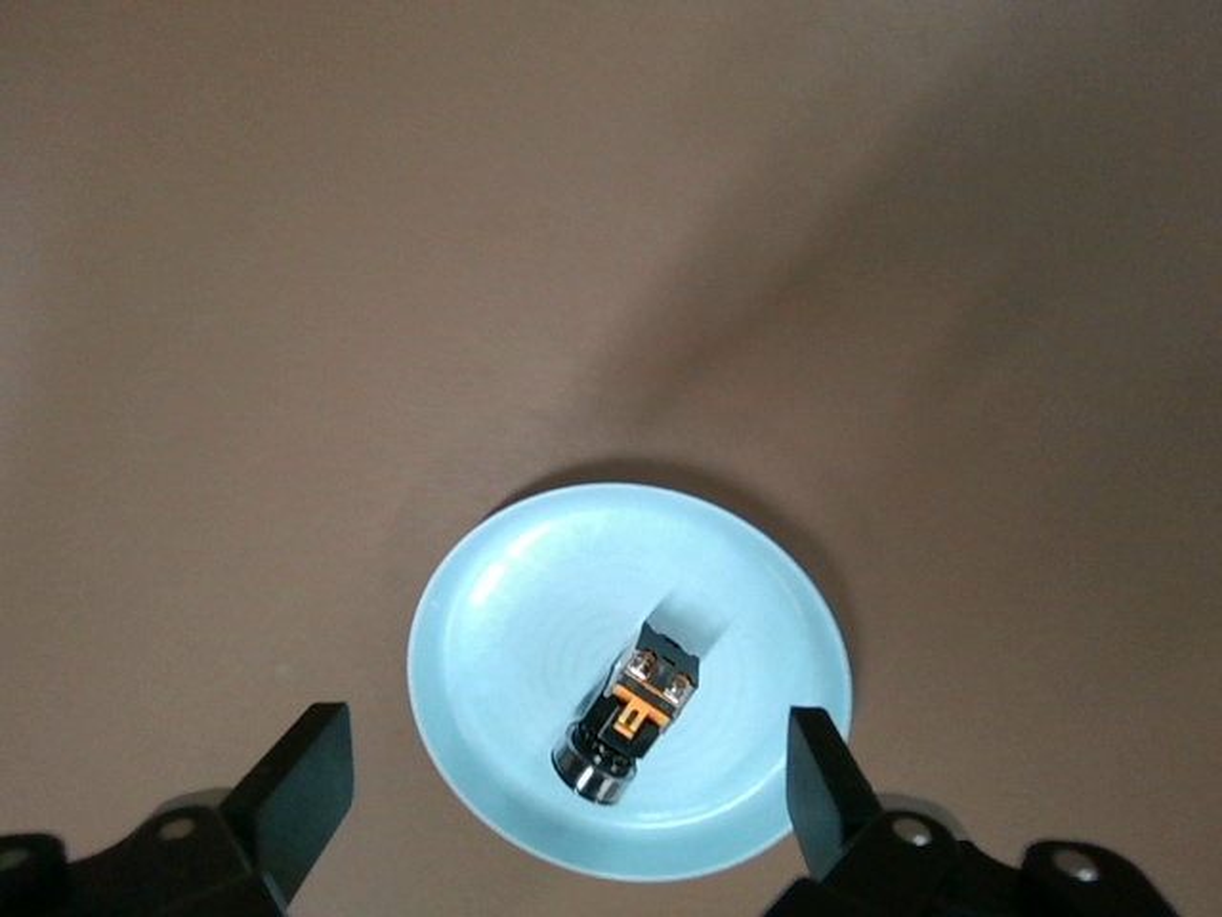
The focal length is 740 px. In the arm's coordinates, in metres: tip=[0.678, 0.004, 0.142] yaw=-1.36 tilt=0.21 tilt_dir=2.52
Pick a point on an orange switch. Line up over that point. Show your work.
Orange switch: at (636, 715)
Going straight down, the gripper lands at: (642, 548)
Offset right in the picture ≈ 0.001 m
Offset up in the picture ≈ -0.058 m
Picture right, in the arm's axes = (cos(yaw), sin(yaw)) = (cos(-1.36), sin(-1.36)) = (0.209, -0.978)
Picture up, in the arm's axes = (-sin(yaw), cos(yaw)) = (0.978, 0.209)
Move = offset right · picture right + offset up · picture up = 0.001 · (0.209, -0.978) + (-0.058) · (0.978, 0.209) = (-0.057, -0.013) m
Goal = tip + move = (0.678, 0.004) + (-0.057, -0.013) = (0.621, -0.009) m
Distance to move = √((-0.057)² + (-0.013)²) = 0.058 m
Lined up to begin with (within 0.02 m)? 0.058 ≥ 0.02, so no
